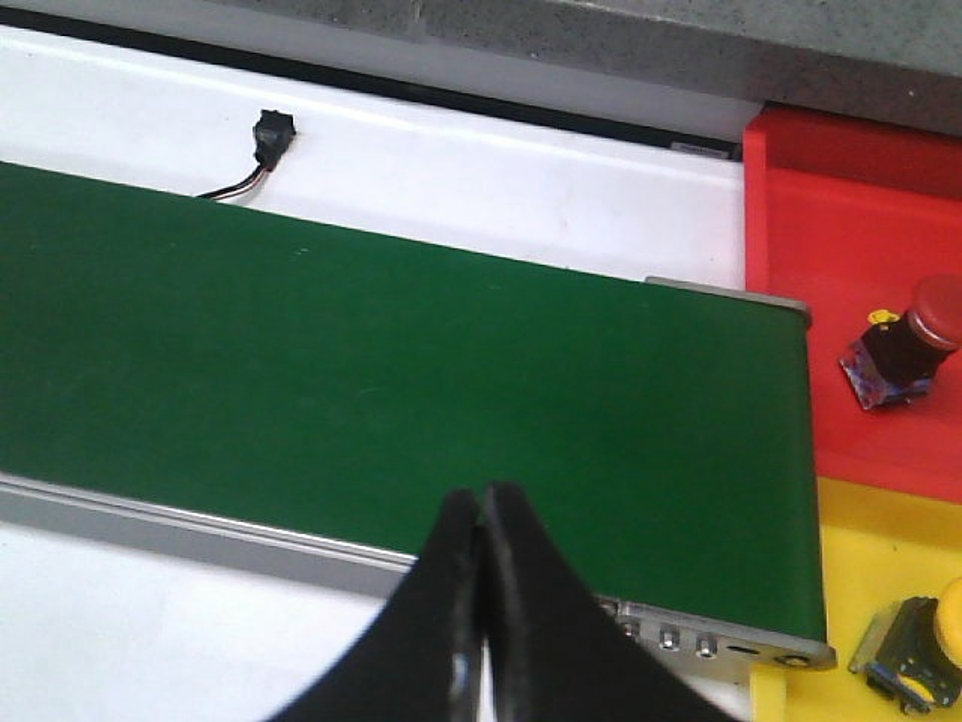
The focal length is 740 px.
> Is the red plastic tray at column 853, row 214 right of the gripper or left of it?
right
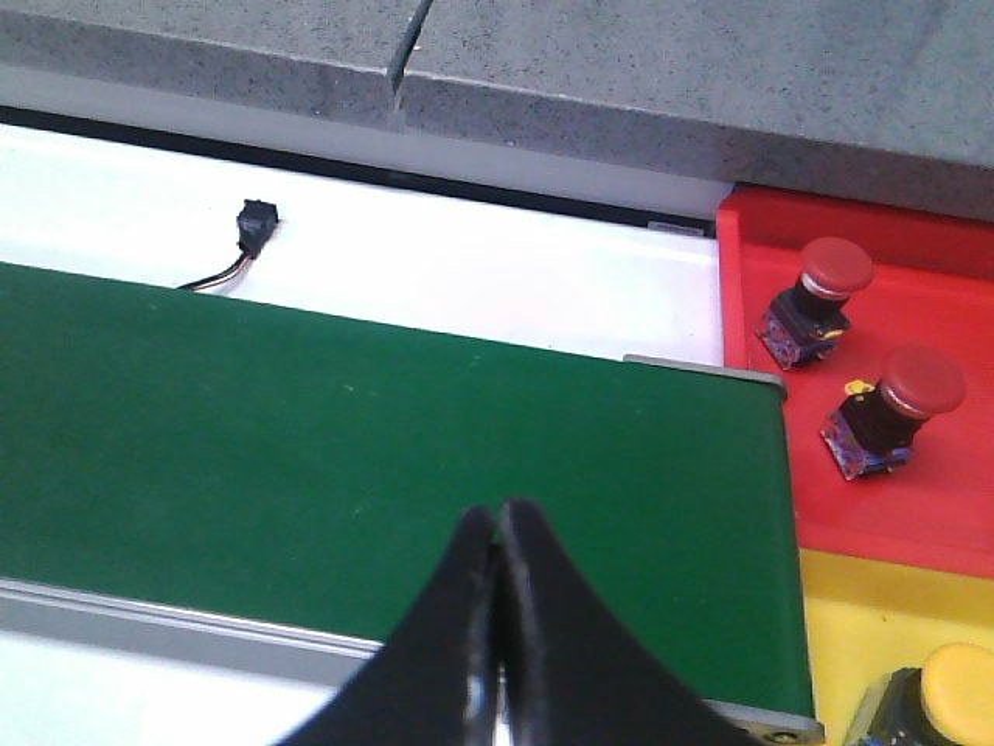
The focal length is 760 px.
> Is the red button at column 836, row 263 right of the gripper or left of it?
right
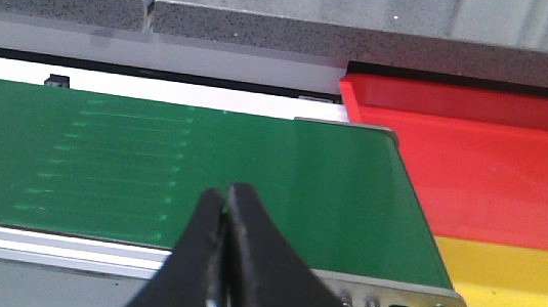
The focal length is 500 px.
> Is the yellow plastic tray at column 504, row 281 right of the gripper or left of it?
right
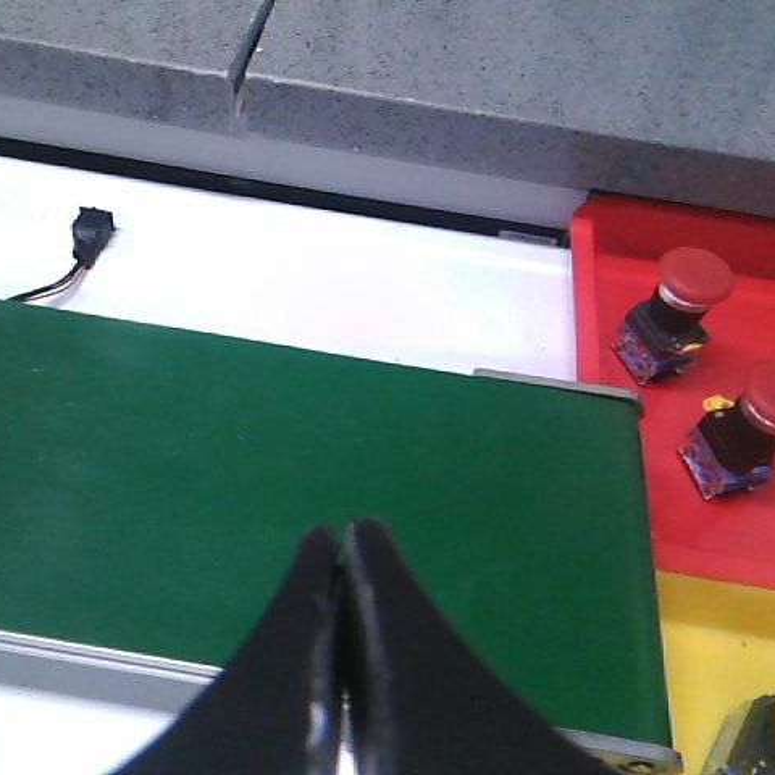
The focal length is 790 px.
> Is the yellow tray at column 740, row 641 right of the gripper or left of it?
right
